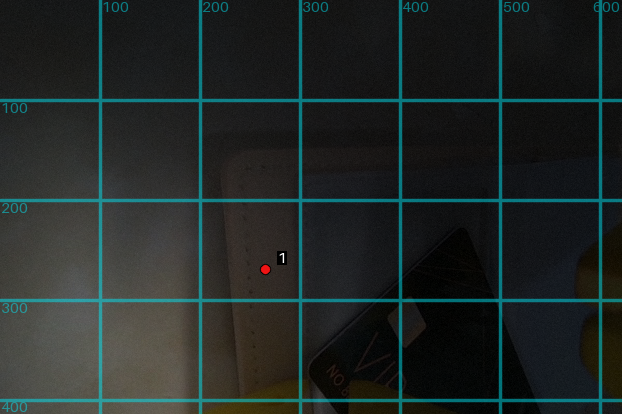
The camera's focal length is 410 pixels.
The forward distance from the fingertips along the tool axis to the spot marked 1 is 7 millimeters.
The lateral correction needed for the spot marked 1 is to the left.
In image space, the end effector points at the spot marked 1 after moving up.
